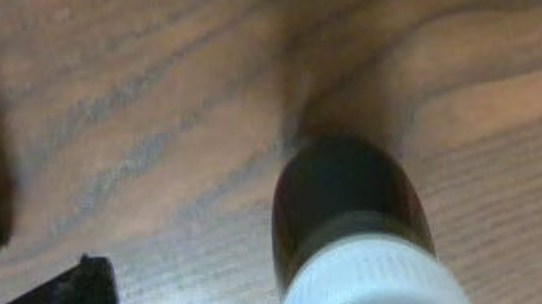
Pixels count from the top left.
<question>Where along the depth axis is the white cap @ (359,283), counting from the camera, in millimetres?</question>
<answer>68 mm.</answer>
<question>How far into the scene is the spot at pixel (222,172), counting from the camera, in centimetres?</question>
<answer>17.7 cm.</answer>
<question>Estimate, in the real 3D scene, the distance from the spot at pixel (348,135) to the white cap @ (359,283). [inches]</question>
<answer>4.2 in.</answer>
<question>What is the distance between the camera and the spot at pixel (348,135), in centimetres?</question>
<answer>17.2 cm.</answer>
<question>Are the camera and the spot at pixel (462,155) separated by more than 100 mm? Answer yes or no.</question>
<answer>Yes.</answer>
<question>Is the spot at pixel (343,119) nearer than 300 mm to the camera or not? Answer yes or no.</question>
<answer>Yes.</answer>
